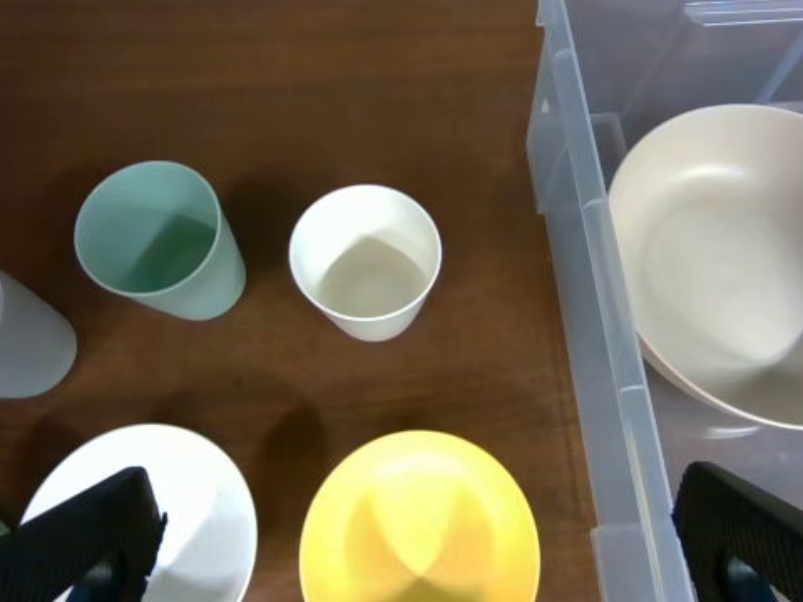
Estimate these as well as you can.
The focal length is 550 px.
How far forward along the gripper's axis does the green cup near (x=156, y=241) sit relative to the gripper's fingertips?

25.1cm

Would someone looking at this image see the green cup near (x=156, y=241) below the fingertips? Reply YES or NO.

NO

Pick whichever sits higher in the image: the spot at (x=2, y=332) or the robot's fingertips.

the spot at (x=2, y=332)

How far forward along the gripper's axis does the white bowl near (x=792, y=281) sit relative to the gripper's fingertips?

26.4cm

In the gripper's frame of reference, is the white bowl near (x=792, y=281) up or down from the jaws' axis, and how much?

down by 7.6cm

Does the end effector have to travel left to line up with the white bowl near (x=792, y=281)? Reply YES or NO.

NO

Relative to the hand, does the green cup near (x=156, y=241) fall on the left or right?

left

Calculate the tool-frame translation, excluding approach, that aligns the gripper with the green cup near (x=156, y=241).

left by 16.8cm, then down by 4.3cm

